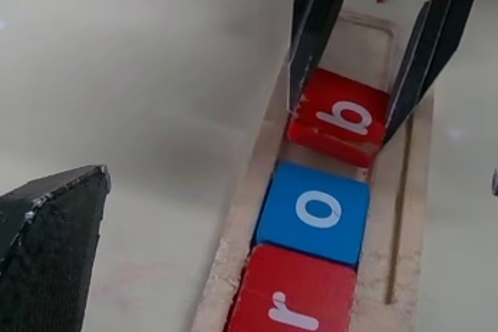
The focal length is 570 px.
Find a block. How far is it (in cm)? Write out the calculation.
Position in the image: (294, 302)
Opposite edges: (237, 294), (347, 326)
Apparent size = √((347 − 237)² + (326 − 294)²) = 115 px
True size ≈ 3.1 cm
Distance from the camera = focal length × true size / apparent size = 570 × 3.1 / 115 = 15.4 cm
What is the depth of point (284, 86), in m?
0.220
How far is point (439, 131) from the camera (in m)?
0.214
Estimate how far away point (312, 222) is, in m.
0.172
